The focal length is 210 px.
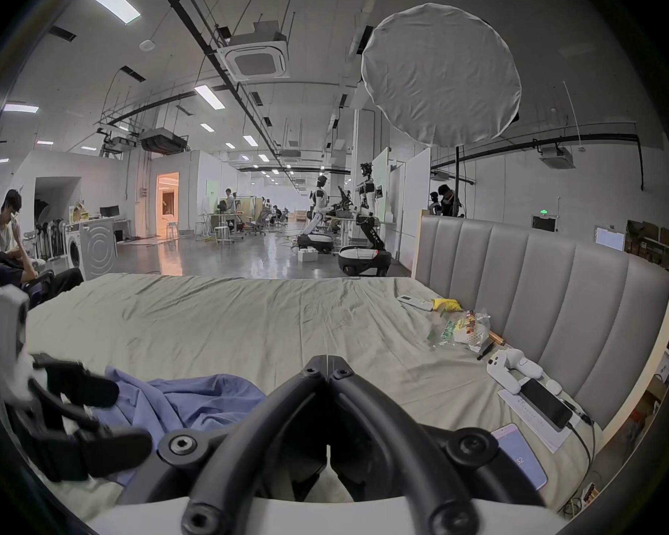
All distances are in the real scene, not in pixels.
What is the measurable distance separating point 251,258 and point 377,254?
7.755 feet

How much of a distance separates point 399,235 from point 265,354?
3.443m

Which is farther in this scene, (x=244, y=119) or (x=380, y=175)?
(x=244, y=119)

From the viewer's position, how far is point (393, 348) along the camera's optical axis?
50.7 centimetres

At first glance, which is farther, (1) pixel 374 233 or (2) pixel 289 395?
(1) pixel 374 233

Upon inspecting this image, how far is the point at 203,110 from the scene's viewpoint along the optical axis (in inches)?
182.63

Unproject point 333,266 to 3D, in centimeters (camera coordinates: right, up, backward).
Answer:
(-0.8, 2.3, -331.6)

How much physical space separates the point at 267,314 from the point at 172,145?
7648 millimetres

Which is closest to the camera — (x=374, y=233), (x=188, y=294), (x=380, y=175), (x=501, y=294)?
(x=501, y=294)

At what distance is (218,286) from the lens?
2.761 ft

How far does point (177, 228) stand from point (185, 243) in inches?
64.19

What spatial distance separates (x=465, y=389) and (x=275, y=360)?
43.3 centimetres

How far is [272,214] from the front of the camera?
21.483 feet

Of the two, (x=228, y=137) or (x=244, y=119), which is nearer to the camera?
(x=244, y=119)

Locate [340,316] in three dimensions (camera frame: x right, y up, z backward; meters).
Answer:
(0.022, -0.160, -0.677)

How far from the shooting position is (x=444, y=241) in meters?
0.837

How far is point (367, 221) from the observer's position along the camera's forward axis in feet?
8.770

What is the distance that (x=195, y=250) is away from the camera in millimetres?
4205

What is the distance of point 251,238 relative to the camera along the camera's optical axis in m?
5.670

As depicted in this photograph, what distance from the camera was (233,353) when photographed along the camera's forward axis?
43.8 centimetres

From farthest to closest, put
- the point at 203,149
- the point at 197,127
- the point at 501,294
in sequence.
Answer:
the point at 203,149 → the point at 197,127 → the point at 501,294

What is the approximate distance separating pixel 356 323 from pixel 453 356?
0.303m

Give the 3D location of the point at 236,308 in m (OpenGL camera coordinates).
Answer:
(-0.339, -0.142, -0.666)
